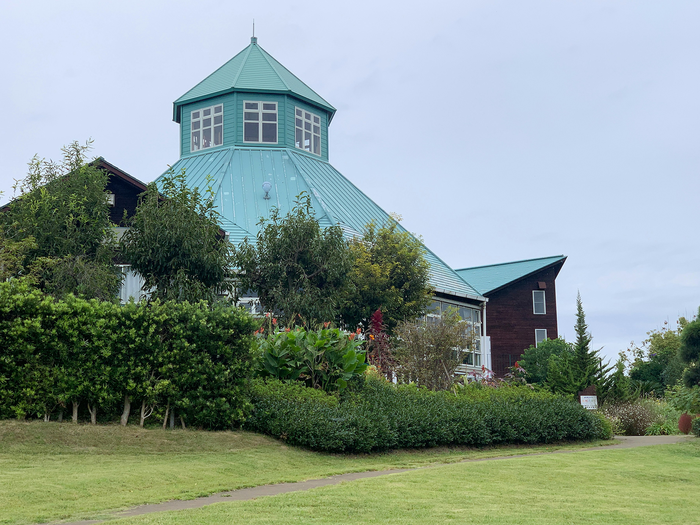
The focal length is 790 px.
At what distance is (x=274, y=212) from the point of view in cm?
2526

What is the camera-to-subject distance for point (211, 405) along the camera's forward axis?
565 inches

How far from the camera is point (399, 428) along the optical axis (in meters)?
15.4

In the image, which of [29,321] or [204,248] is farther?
[204,248]

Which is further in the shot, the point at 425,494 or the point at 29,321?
the point at 29,321

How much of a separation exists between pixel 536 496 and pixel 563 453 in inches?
236

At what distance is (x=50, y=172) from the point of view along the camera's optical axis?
1881 centimetres

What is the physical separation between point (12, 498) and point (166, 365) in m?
5.03

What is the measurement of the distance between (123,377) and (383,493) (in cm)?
579

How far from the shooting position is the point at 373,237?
28.3 meters

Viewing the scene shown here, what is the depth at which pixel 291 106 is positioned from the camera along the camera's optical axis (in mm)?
36598

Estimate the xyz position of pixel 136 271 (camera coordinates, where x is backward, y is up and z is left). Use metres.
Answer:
(-18.86, -0.20, 5.08)

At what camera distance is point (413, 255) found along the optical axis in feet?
89.7

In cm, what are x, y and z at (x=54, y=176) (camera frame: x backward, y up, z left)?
(-1873, 203, 697)

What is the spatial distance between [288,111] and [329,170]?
3275mm

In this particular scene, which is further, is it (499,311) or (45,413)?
(499,311)

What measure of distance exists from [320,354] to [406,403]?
2118 mm

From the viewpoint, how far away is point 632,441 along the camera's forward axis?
20.0 meters

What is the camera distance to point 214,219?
62.6 ft

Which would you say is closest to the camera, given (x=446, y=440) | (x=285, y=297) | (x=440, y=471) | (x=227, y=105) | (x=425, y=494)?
(x=425, y=494)

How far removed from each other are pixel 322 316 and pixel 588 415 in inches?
290

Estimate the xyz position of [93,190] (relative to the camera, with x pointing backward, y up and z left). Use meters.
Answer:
(-18.25, 1.66, 5.90)

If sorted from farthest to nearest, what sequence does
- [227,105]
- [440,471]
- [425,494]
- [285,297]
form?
[227,105] → [285,297] → [440,471] → [425,494]
